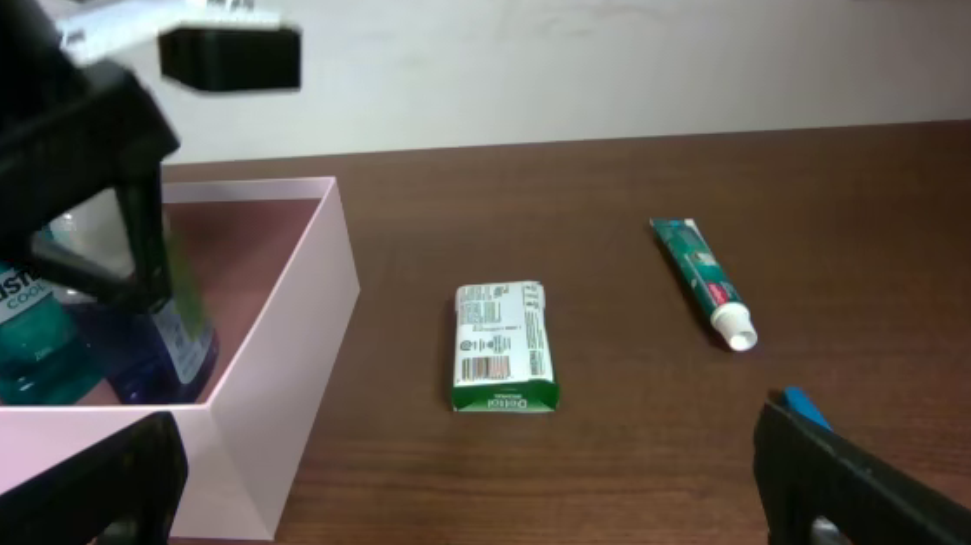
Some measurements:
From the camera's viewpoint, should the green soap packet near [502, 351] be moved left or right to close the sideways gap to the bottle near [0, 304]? left
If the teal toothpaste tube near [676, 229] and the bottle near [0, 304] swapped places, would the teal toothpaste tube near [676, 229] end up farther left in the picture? yes
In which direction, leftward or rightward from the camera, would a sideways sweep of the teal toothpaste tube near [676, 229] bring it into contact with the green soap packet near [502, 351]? leftward
